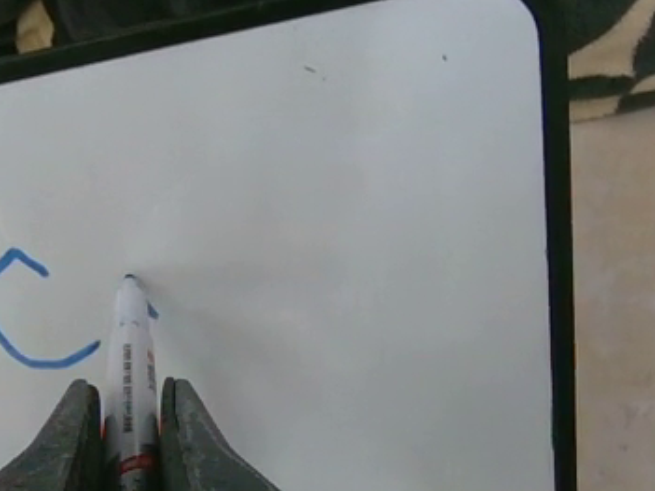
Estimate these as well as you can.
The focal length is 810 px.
which nearer point x=217, y=109 vs point x=344, y=407: point x=217, y=109
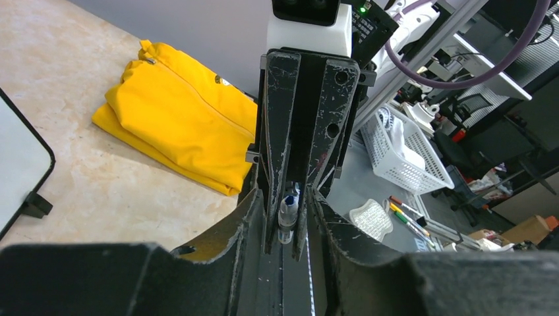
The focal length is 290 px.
which nearer point x=300, y=197 vs point x=517, y=89: point x=300, y=197
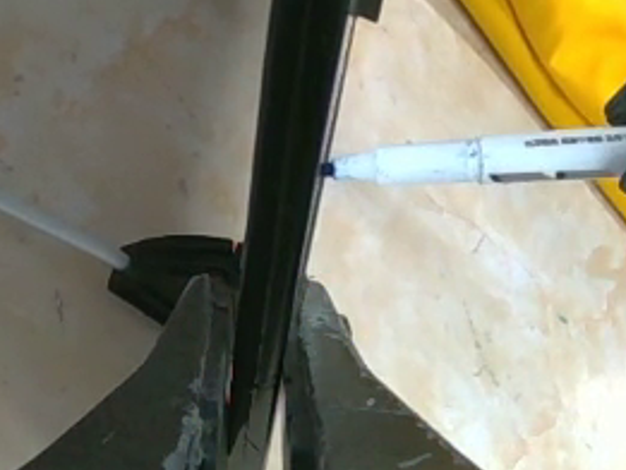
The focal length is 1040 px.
which nearer point x=149, y=466 vs point x=193, y=250: point x=149, y=466
